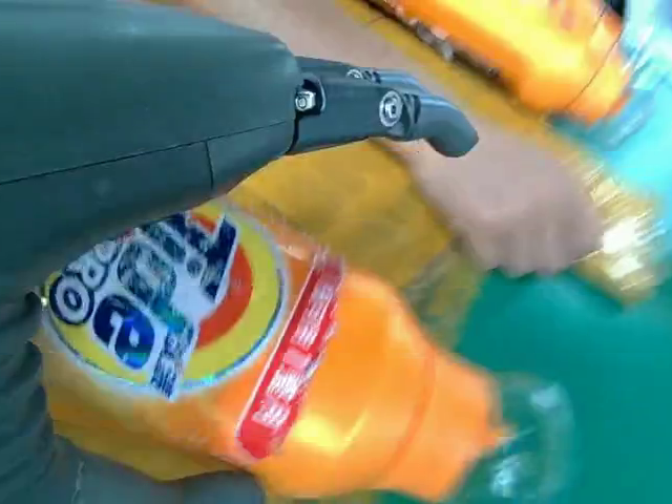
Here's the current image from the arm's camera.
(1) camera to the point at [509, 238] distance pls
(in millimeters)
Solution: 235
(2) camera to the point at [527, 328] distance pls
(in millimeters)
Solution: 223
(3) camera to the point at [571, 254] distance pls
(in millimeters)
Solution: 249
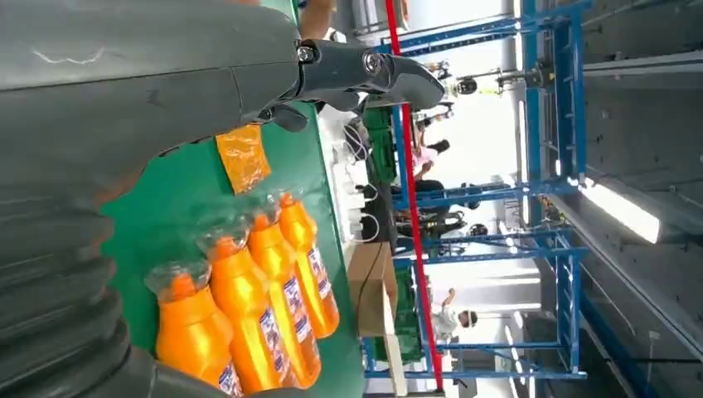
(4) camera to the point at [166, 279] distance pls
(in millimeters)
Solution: 329
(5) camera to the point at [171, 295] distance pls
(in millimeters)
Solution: 324
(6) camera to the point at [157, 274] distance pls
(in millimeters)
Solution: 334
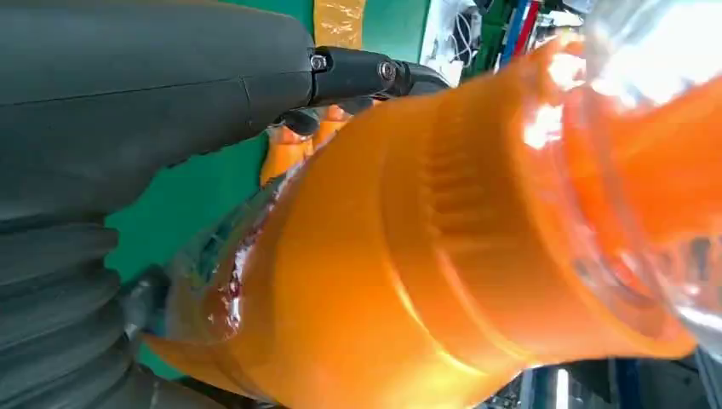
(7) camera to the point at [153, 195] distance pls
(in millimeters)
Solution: 290
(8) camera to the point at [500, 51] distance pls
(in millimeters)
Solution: 2125
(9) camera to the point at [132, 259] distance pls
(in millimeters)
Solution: 286
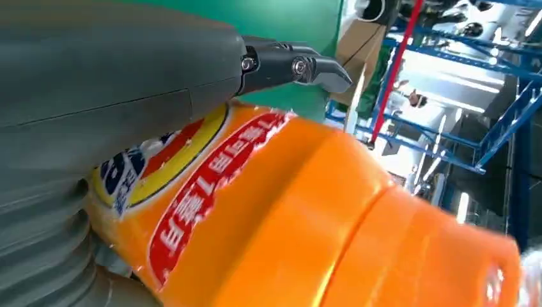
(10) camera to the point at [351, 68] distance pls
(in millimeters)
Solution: 880
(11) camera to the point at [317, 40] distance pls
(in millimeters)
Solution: 710
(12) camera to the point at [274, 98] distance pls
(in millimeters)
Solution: 599
